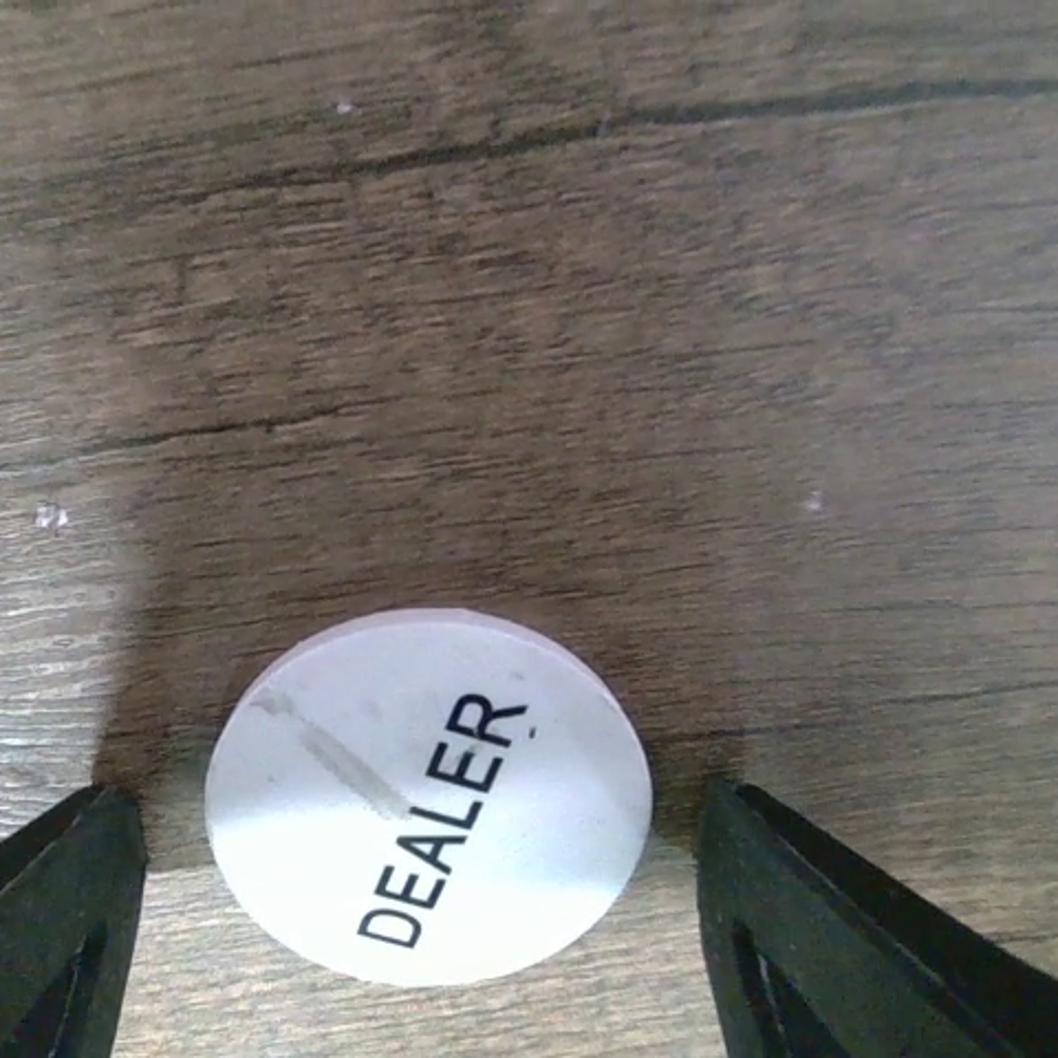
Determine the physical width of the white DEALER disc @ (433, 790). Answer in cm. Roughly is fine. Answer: About 5 cm.
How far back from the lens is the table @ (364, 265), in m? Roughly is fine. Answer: Approximately 0.07 m.
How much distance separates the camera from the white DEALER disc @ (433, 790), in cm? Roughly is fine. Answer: 9 cm from the camera.
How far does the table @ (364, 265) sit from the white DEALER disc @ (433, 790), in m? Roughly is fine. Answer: About 0.05 m, straight-line.
